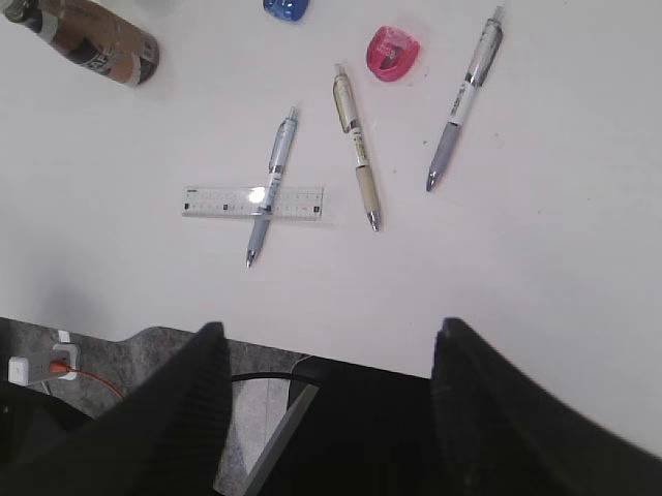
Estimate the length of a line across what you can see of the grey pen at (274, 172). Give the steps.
Physical size ≈ 15.1 cm
Opposite edges: (248, 267), (293, 108)
Size in pixels = √((293 - 248)² + (267 - 108)²) = 165 px
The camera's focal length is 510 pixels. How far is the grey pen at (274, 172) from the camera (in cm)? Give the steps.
Distance = focal length · physical size / size in pixels = 510 · 15.1 / 165 = 46.7 cm
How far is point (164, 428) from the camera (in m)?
0.08
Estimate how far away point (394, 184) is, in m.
0.42
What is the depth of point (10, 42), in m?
0.63
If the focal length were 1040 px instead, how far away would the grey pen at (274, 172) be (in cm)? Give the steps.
Distance = focal length · physical size / size in pixels = 1040 · 15.1 / 165 = 95.2 cm
